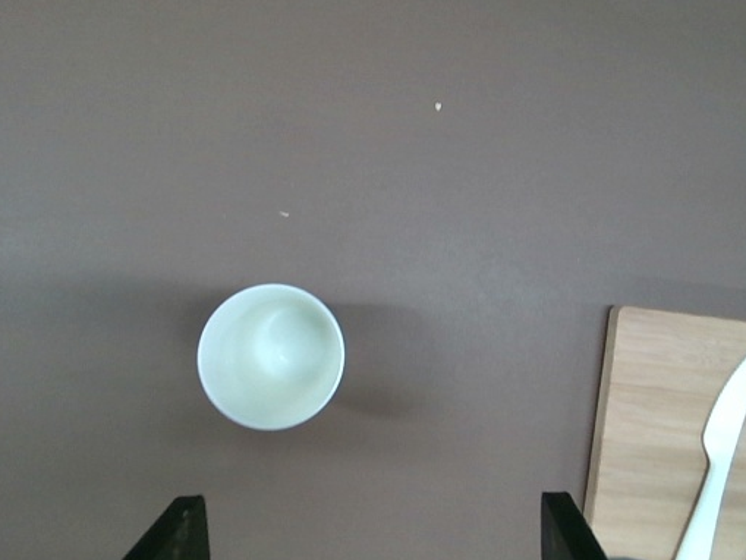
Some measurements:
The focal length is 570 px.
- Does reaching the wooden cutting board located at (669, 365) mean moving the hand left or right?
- right
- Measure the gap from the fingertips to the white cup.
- 8.5in
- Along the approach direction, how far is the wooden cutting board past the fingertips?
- 8.3in
